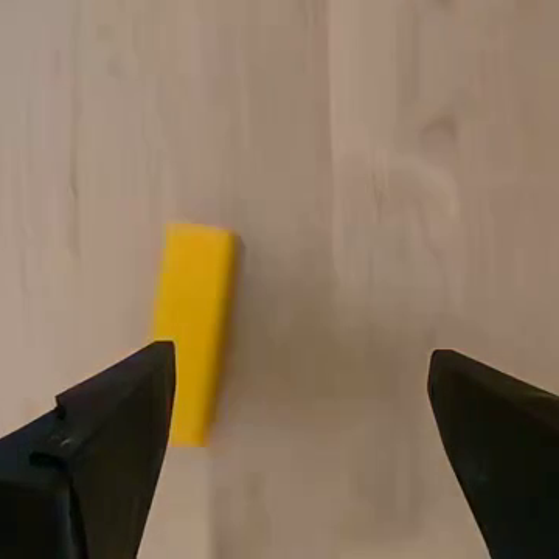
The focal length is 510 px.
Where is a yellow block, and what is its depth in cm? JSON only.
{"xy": [196, 329], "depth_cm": 17.5}
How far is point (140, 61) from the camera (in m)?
0.193
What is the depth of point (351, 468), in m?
0.186
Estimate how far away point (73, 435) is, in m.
0.066
